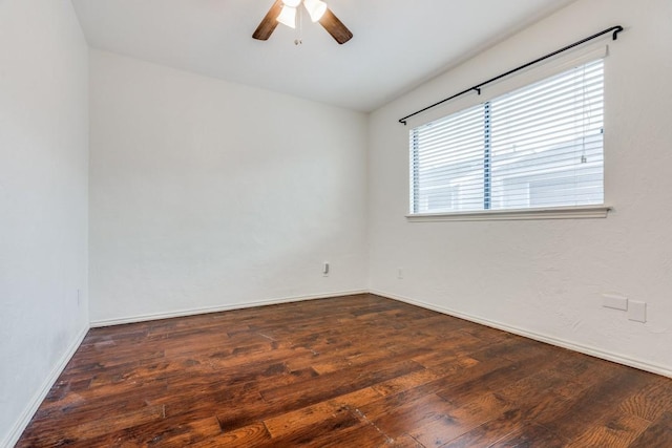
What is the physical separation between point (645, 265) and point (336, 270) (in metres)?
2.79

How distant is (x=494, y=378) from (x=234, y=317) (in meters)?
2.21

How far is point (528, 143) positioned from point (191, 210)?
3057 mm

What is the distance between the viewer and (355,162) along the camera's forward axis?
4051mm

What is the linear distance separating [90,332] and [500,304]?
3.38 meters

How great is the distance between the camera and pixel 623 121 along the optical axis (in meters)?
1.89

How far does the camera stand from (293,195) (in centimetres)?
358

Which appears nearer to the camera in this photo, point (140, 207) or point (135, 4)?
point (135, 4)

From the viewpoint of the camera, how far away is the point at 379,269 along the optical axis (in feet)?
12.9

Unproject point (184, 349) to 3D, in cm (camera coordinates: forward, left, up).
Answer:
(211, 106, -88)

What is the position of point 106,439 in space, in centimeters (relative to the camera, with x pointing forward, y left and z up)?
(119, 90, -85)

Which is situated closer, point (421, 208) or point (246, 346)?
point (246, 346)

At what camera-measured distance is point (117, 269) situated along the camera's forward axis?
2666 millimetres

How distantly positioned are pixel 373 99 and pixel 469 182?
160cm

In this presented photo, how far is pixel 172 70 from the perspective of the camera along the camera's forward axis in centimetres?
292

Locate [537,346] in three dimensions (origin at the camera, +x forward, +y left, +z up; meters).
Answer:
(2.16, -1.43, -0.88)

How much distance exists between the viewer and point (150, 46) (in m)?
2.58

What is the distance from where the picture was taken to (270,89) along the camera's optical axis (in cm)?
340

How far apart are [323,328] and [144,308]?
167cm

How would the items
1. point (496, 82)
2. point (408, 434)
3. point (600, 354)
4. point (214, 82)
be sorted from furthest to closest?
point (214, 82) → point (496, 82) → point (600, 354) → point (408, 434)

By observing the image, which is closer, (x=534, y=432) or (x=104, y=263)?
(x=534, y=432)

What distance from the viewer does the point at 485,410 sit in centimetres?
139

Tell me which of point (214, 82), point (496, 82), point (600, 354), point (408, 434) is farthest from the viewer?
point (214, 82)
